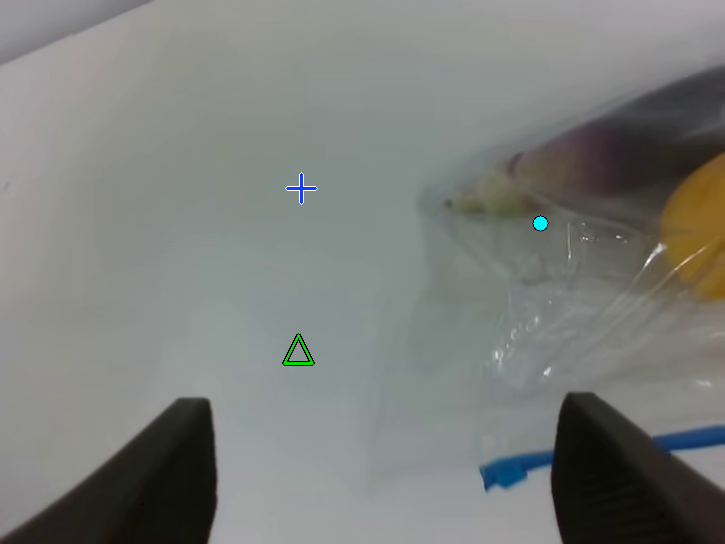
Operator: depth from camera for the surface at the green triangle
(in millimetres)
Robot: Roughly 357 mm.
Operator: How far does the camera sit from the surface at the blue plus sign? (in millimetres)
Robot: Roughly 390 mm.
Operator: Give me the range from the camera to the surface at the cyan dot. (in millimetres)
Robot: Roughly 335 mm.
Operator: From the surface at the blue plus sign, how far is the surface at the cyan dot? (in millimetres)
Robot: Roughly 135 mm.
